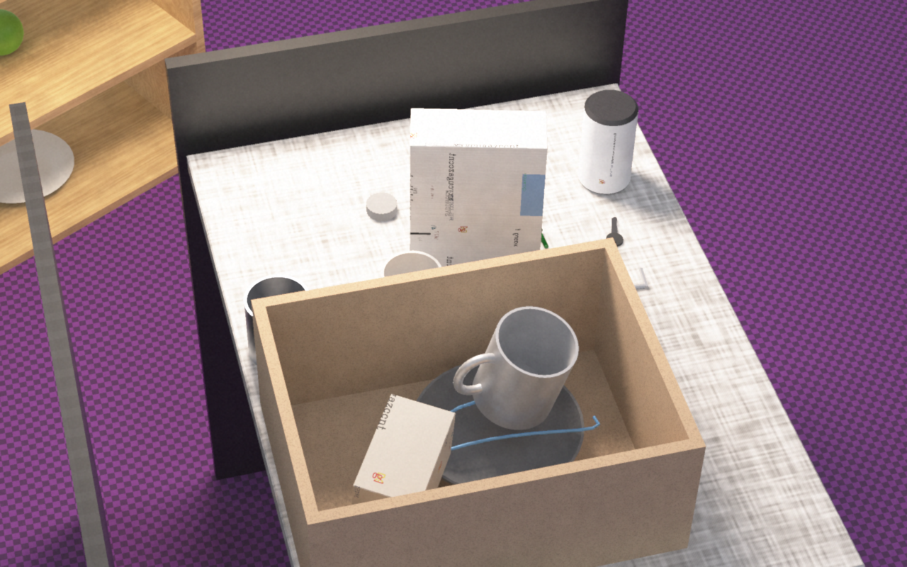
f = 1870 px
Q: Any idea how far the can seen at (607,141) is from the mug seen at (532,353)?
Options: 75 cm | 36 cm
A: 36 cm
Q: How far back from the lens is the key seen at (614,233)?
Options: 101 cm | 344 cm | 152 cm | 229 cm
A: 229 cm
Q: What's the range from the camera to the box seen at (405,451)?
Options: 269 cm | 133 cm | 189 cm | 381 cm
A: 189 cm
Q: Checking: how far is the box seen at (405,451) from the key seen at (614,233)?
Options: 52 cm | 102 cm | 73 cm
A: 52 cm
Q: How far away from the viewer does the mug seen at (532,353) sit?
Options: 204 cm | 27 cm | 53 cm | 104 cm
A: 204 cm
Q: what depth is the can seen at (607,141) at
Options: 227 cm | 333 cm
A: 227 cm
